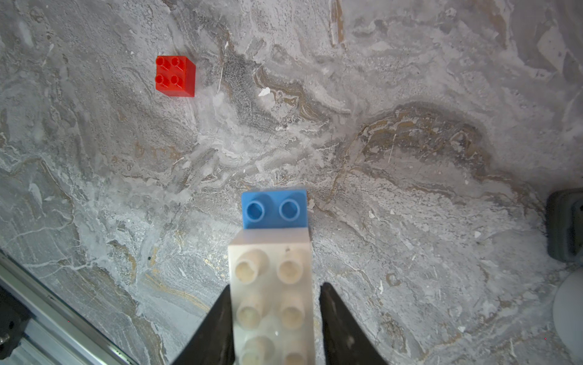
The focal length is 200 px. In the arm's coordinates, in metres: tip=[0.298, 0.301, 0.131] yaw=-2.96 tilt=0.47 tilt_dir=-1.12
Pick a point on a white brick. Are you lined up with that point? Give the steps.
White brick: pixel (273, 294)
Spot straight below the gripper: (281, 296)
Offset right in the image ≈ 0.000 m
Offset up in the image ≈ 0.011 m
Image right, in the arm's axes = (cos(yaw), sin(yaw)) = (cos(-2.96), sin(-2.96)) = (-0.984, -0.181)
Image up, in the arm's axes = (-sin(yaw), cos(yaw)) = (0.181, -0.984)
Move = offset right × image right + offset up × image up = 0.000 × (-0.984, -0.181) + 0.011 × (0.181, -0.984) = (0.002, -0.011) m
Target = tip + move = (0.298, 0.301) + (0.002, -0.011) = (0.300, 0.290) m
Length of the move = √(0.002² + (-0.011)²) = 0.011 m
Lined up (within 0.02 m)? 0.011 < 0.02, so yes
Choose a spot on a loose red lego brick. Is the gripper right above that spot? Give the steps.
Loose red lego brick: pixel (175, 76)
Spot straight below the gripper: (281, 296)
Offset right in the image ≈ -0.119 m
Offset up in the image ≈ 0.145 m
Image right, in the arm's axes = (cos(yaw), sin(yaw)) = (cos(-2.96), sin(-2.96)) = (-0.984, -0.181)
Image up, in the arm's axes = (-sin(yaw), cos(yaw)) = (0.181, -0.984)
Move = offset right × image right + offset up × image up = -0.119 × (-0.984, -0.181) + 0.145 × (0.181, -0.984) = (0.143, -0.121) m
Target = tip + move = (0.298, 0.301) + (0.143, -0.121) = (0.441, 0.180) m
Length of the move = √(0.143² + (-0.121)²) = 0.187 m
Lined up (within 0.02 m)? 0.187 ≥ 0.02, so no
